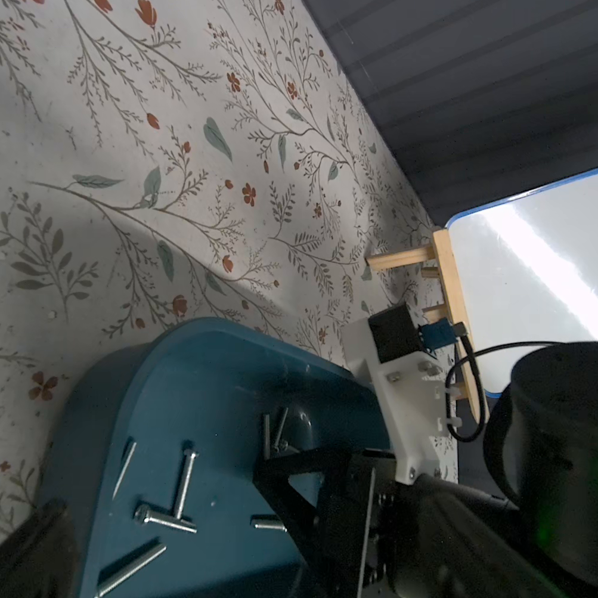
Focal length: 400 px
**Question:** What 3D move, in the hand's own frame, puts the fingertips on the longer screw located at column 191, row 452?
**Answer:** 2.9 centimeters to the left, 8.9 centimeters down, 9.9 centimeters forward.

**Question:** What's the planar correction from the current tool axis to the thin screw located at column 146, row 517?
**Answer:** 4.7 centimeters to the left, 9.4 centimeters down.

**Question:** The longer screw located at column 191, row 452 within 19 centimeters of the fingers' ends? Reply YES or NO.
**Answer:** YES.

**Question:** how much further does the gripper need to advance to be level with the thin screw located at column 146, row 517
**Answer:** 6.6 centimeters.

